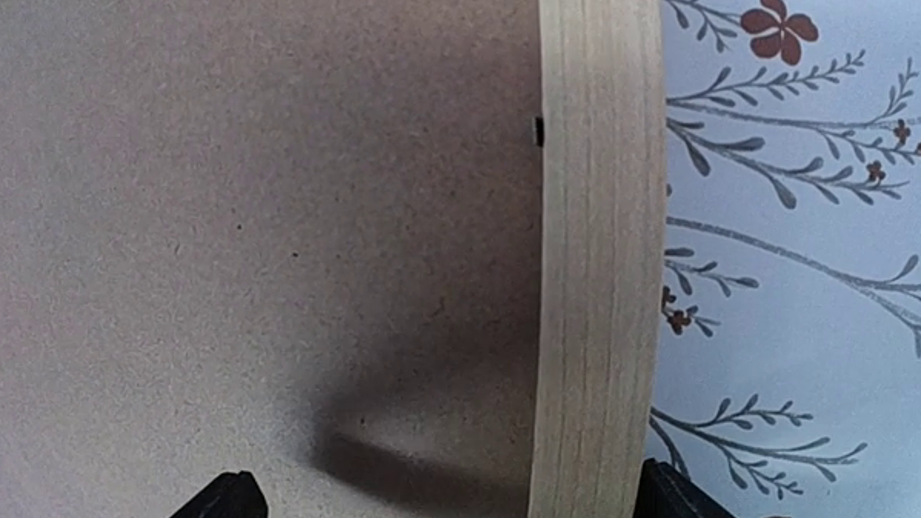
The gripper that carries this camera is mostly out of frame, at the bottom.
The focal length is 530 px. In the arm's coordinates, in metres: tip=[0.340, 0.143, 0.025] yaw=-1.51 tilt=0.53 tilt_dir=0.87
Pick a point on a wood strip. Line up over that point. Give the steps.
Wood strip: at (598, 2)
Going straight down, the gripper lands at: (465, 473)
Error right in the picture: about 0.028 m
Error up in the picture: about 0.093 m
Picture right, in the arm's axes = (cos(yaw), sin(yaw)) = (cos(-1.51), sin(-1.51)) = (0.061, -0.998)
Picture up, in the arm's axes = (-sin(yaw), cos(yaw)) = (0.998, 0.061)
Move = error right * picture right + error up * picture up = 0.028 * (0.061, -0.998) + 0.093 * (0.998, 0.061) = (0.095, -0.022) m
Goal = tip + move = (0.340, 0.143) + (0.095, -0.022) = (0.435, 0.121) m
Length of the move = sqrt(0.095^2 + (-0.022)^2) = 0.098 m
Already lined up (within 0.02 m)? 0.098 >= 0.02, so no
